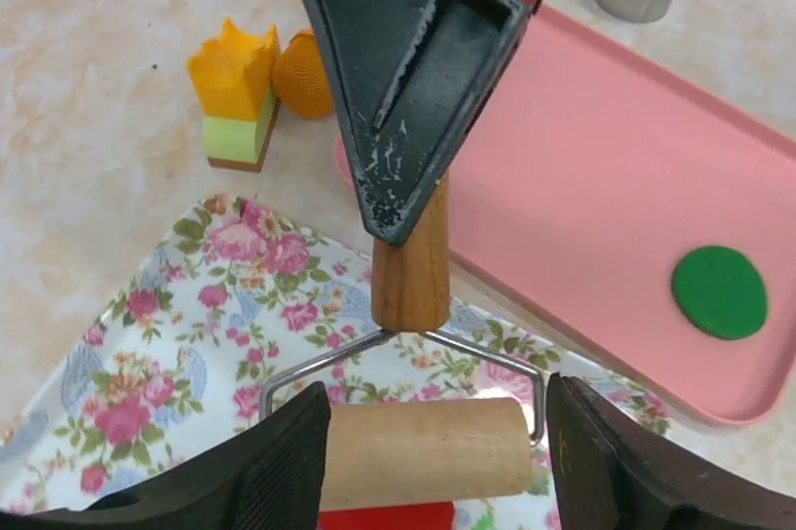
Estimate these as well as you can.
Operator: Which item is closer to the fingertips of the robot's gripper, the yellow-green block at (233, 137) or the floral tray at (245, 297)?
Robot: the floral tray
Operator: On the image's horizontal axis, does the grooved handle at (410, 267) fall left or right of the floral tray at (245, 297)?
Robot: right
Operator: Distance check: which is farther from the gripper's fingertips, the yellow-orange block at (229, 68) or the wooden rolling pin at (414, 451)?
Robot: the yellow-orange block
